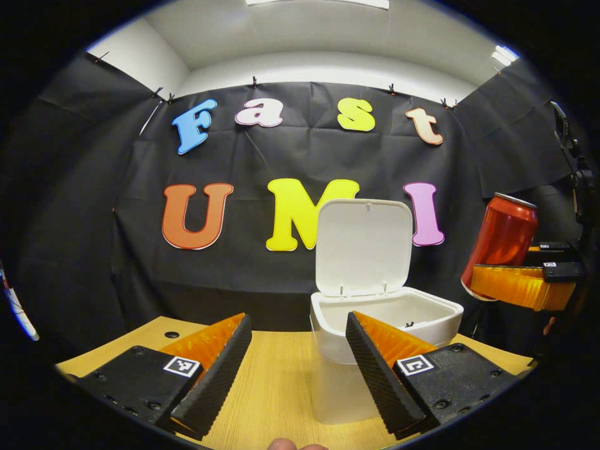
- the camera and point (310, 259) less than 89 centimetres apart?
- Yes
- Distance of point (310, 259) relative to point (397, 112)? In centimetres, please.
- About 91.4 centimetres
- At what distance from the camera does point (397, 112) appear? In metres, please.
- About 0.798 metres
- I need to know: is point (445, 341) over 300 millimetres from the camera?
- No
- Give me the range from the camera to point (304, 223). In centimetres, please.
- About 69.4 centimetres
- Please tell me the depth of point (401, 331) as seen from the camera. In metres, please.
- About 0.103 metres
